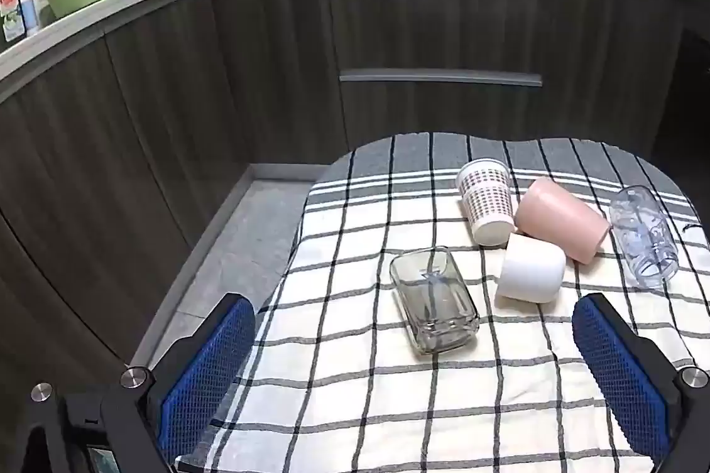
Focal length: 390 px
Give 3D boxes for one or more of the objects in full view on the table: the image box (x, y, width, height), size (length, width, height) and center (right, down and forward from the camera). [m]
clear glass cup: [390, 247, 89, 107], [0.099, 0.062, 0.055], [0.073, 0.068, 0.372] m
white cup: [497, 234, 69, 69], [0.064, 0.048, 0.064], [0.180, 0.047, 0.368] m

